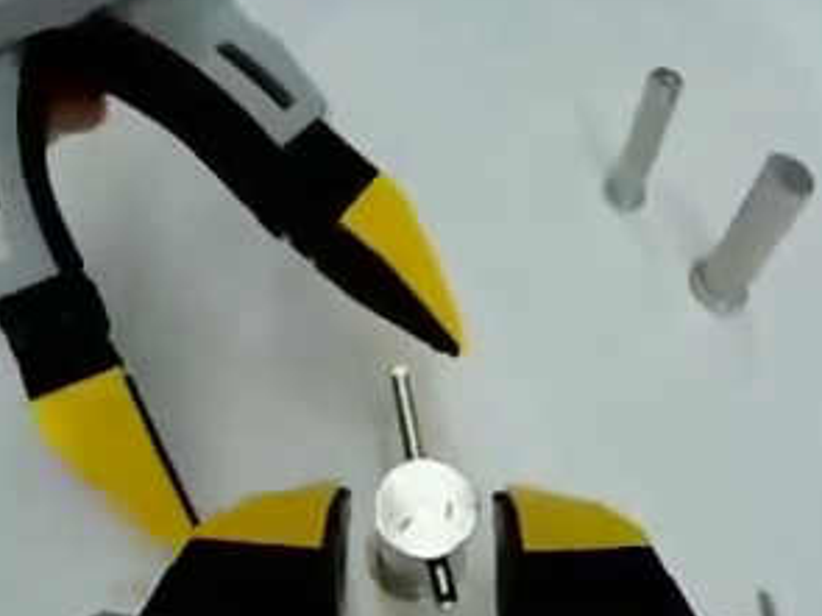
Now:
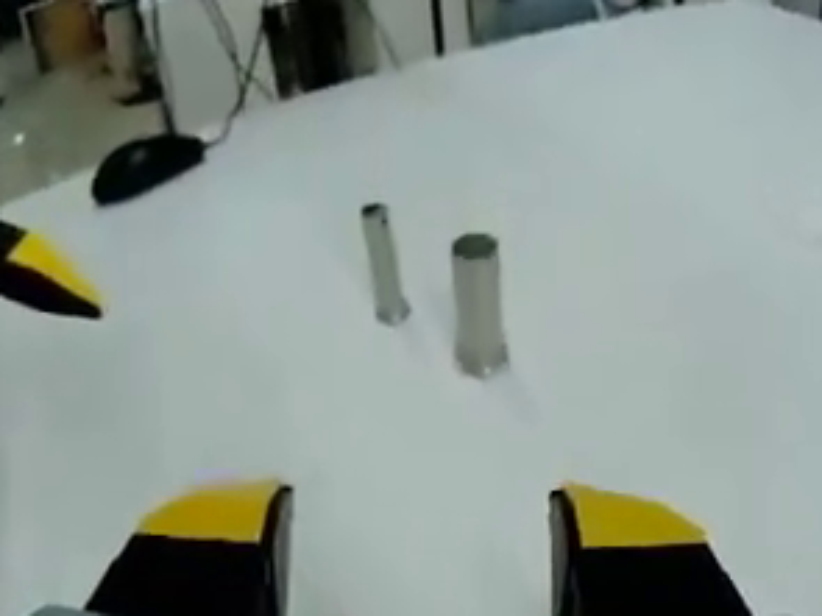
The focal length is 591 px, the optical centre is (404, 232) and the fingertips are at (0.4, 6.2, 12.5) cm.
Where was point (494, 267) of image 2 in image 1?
[800, 206]
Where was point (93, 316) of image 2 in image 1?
[286, 104]
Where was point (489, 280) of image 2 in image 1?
[787, 216]
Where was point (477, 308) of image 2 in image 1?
[753, 237]
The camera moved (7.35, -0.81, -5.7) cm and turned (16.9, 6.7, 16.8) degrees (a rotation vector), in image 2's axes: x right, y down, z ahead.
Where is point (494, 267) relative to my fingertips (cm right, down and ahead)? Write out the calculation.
Match in image 1: (800, 206)
Lens distortion: too large to triangulate
Depth by eye ≈ 23.4 cm
Right of the camera = (x - centre x) × depth / focal length = (494 - 404) × 23.4 / 591 = 3.6 cm
Down from the camera = (y - centre y) × depth / focal length = (267 - 232) × 23.4 / 591 = 1.4 cm
From the fingertips = (right, down, depth) - fingertips = (3.6, 1.4, 23.4) - (0.4, 6.2, 12.5) = (3.2, -4.8, 10.9) cm
Between the fingers? no
